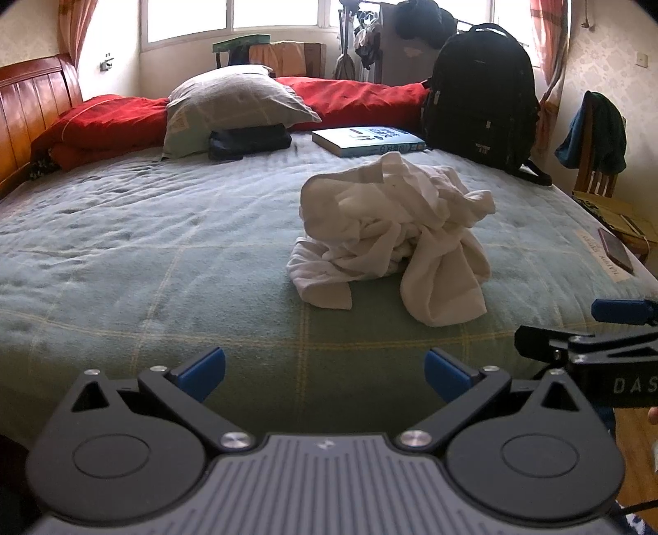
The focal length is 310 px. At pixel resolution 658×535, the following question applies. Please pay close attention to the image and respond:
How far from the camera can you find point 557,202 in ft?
1.938

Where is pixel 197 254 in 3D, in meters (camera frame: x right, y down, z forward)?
(-0.156, -0.028, 0.350)

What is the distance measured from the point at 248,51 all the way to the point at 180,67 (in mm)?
851

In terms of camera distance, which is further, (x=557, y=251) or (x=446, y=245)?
(x=557, y=251)

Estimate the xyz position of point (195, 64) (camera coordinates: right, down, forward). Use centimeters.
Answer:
(-107.9, -176.3, 191.0)

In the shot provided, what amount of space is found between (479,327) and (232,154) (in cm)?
64.4

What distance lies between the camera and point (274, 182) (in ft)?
1.741

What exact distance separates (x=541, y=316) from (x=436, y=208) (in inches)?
7.56

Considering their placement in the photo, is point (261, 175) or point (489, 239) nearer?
point (489, 239)

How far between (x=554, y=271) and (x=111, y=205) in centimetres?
77.2

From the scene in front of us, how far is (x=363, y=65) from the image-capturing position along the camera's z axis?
175.7cm

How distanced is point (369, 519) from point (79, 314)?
1.192 ft

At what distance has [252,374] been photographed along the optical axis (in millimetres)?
246

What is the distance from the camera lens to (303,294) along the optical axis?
10.78 inches

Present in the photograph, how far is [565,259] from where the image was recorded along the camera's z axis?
0.390 metres

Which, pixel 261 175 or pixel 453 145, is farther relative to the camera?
pixel 453 145

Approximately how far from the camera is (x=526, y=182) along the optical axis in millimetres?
671

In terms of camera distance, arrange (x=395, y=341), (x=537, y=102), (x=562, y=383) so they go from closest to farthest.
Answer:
(x=562, y=383) < (x=395, y=341) < (x=537, y=102)

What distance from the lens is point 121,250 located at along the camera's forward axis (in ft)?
1.148

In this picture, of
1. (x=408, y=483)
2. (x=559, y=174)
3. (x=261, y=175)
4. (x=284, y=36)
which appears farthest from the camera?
(x=284, y=36)

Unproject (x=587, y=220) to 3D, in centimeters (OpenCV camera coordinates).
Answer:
(63.7, -14.0, 53.6)

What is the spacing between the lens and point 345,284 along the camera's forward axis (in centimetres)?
31.3

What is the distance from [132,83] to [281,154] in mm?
2238
